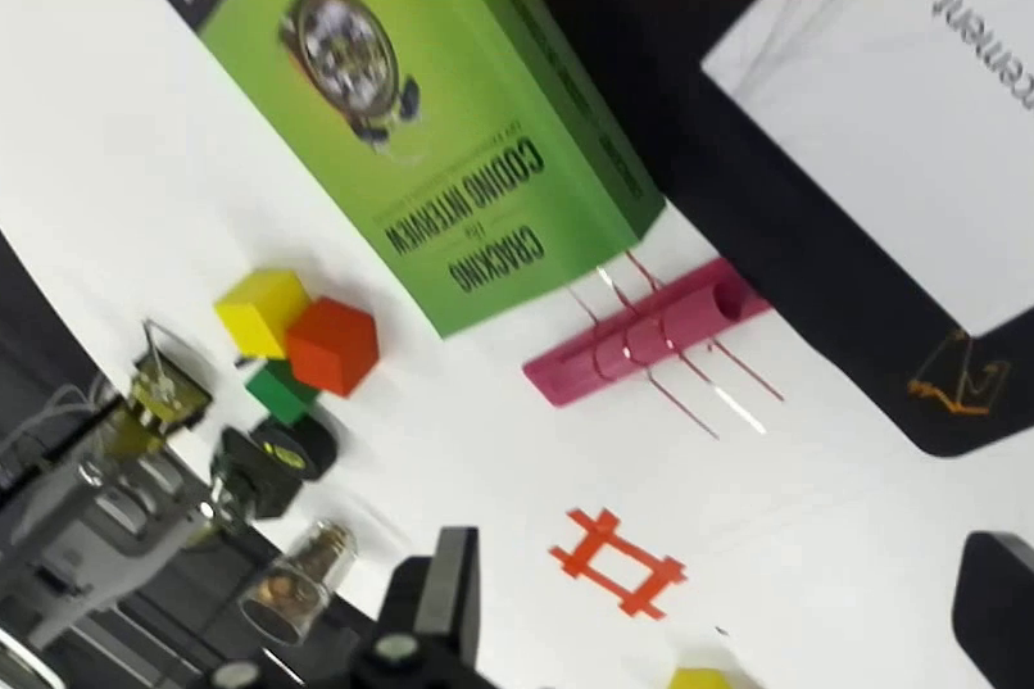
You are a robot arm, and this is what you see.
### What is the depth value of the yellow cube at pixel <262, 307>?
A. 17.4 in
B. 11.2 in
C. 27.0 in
C. 27.0 in

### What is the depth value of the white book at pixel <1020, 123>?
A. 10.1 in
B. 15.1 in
B. 15.1 in

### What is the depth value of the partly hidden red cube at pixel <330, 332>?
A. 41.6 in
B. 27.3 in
B. 27.3 in

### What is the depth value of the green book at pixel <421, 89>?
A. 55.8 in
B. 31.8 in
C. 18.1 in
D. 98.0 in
C. 18.1 in

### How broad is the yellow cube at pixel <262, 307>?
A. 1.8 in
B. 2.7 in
B. 2.7 in

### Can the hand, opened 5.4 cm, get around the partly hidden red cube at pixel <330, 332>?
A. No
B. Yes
A. No

